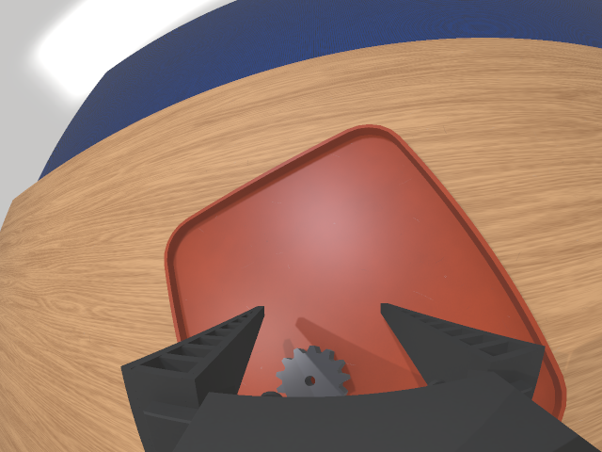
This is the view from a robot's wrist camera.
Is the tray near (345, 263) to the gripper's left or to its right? right
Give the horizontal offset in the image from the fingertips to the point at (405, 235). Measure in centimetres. right 5.8 cm
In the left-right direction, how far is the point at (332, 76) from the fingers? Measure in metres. right 0.021 m
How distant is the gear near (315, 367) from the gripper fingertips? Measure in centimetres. about 3.5 cm
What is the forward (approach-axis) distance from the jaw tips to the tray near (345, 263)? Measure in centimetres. about 2.8 cm
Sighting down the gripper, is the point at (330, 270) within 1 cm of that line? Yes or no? no
